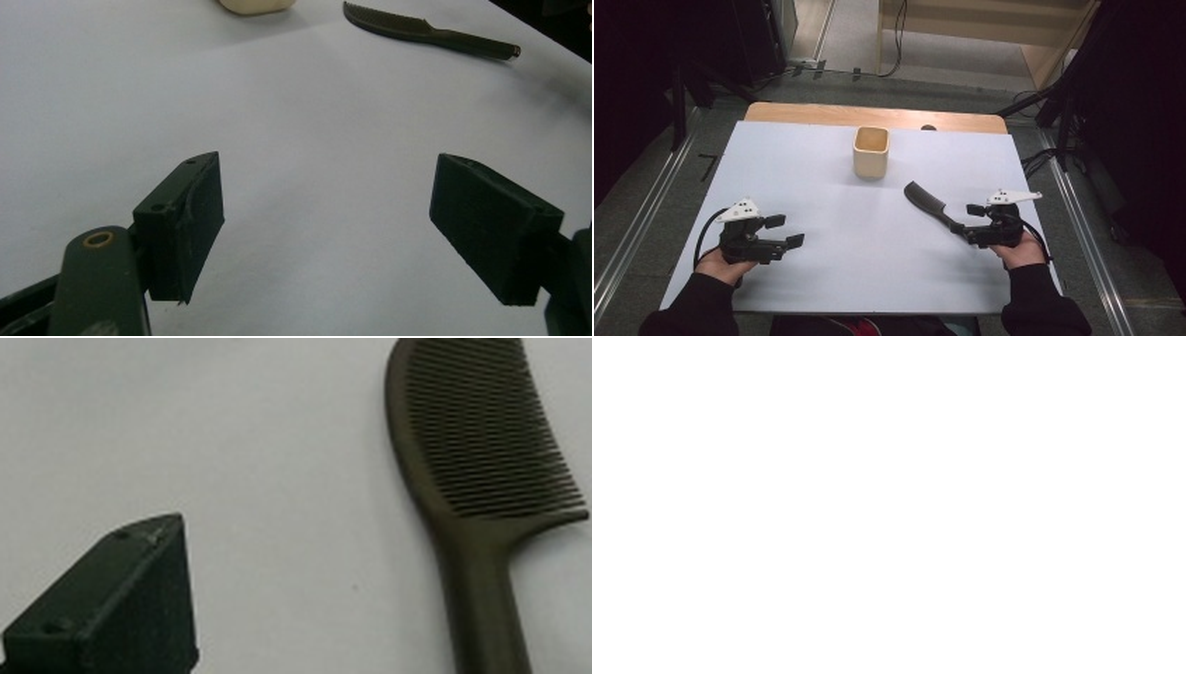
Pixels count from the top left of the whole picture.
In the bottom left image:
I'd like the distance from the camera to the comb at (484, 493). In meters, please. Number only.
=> 0.181
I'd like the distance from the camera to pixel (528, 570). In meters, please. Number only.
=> 0.171
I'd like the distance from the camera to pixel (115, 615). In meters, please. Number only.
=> 0.075
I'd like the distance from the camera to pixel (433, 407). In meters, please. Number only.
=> 0.208
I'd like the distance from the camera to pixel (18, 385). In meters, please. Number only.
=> 0.298
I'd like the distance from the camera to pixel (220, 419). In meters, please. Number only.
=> 0.246
